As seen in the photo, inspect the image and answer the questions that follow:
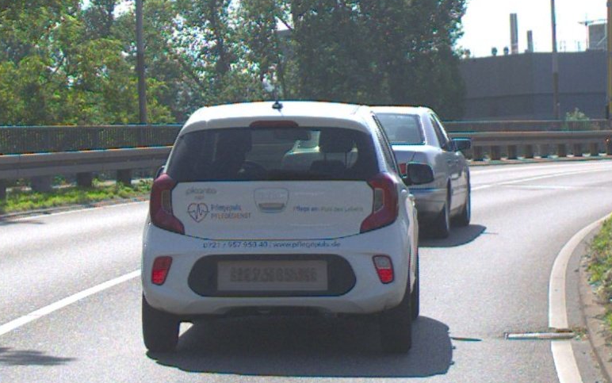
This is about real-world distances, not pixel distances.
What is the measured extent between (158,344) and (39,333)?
6.98ft

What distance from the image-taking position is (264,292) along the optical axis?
15012 millimetres

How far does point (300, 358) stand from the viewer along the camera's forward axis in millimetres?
15679

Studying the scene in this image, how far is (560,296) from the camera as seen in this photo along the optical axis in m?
20.3

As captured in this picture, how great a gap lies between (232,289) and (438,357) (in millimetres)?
1461

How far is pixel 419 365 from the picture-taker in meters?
15.3

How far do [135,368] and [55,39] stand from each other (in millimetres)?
38331

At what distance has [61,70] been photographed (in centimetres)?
5351

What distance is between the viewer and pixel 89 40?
5267 cm

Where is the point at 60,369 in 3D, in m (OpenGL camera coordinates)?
(-1.38, -0.99, -15.24)

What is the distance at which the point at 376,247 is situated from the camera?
15242 millimetres

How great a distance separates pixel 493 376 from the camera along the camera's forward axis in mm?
14756

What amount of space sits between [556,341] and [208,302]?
2.70 m

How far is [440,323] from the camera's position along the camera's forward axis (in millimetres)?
18146

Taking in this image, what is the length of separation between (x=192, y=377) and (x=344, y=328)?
3.22 ft

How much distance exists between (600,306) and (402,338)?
4291 millimetres

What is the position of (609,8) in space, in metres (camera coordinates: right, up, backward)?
(5.98, 3.59, -53.69)

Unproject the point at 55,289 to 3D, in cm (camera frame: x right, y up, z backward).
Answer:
(-193, -75, -2098)
